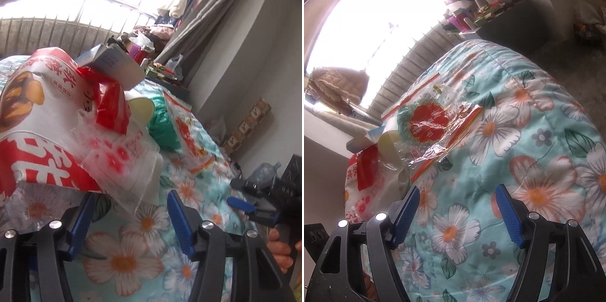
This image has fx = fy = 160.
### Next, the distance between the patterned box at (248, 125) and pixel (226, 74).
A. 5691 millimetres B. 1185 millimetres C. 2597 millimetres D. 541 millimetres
D

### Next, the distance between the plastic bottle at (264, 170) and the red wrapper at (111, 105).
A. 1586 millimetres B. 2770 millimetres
A

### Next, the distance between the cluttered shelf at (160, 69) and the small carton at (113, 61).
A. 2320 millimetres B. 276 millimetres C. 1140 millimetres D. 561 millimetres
C

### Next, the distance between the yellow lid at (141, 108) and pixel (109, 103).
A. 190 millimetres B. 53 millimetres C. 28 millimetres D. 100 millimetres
D

